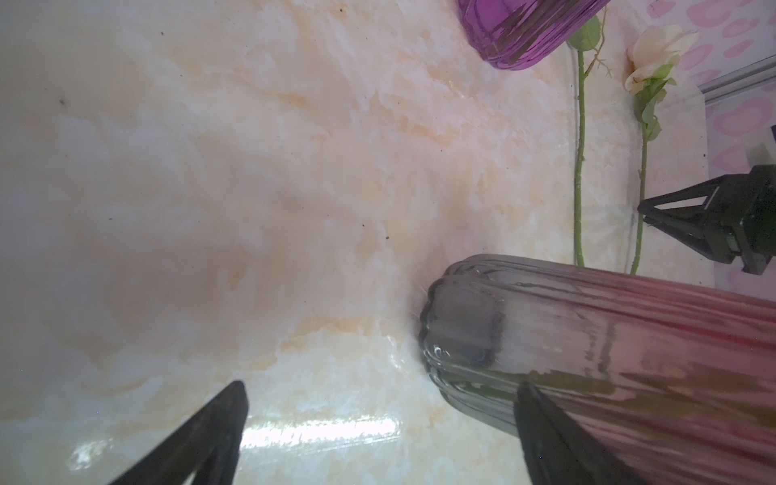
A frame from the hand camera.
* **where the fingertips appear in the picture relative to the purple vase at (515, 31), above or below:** Below
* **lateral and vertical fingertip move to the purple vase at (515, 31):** Right 4.6 inches, then up 5.2 inches
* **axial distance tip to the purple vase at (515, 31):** 8.2 inches
